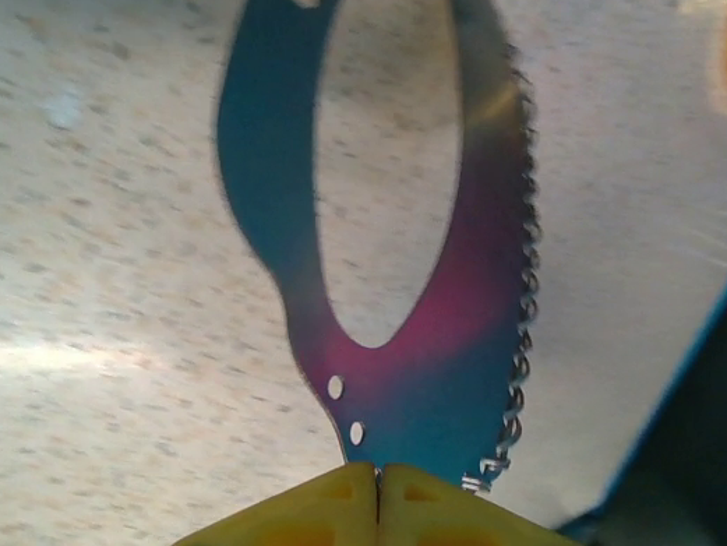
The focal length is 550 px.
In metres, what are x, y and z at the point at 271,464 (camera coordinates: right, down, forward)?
(-0.040, 0.083, 0.232)

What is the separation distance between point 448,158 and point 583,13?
0.089 m

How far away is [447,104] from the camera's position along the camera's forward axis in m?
0.206

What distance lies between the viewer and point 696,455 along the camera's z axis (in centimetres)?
62.7

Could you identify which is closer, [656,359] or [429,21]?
[429,21]

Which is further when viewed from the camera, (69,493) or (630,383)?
(630,383)

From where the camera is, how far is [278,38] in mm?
155

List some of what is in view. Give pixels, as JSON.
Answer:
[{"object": "plate", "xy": [413, 372]}]

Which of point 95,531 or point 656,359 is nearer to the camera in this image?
point 95,531

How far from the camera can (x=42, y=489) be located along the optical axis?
0.168 metres

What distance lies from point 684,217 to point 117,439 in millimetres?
412

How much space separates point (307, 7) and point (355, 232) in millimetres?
78

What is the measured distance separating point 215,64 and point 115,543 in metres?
0.171

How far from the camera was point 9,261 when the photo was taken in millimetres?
136

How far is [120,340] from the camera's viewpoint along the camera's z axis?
163mm

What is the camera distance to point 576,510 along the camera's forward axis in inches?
23.68

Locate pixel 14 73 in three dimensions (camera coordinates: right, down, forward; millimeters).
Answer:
(-77, -44, 121)

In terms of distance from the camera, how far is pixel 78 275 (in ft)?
0.485
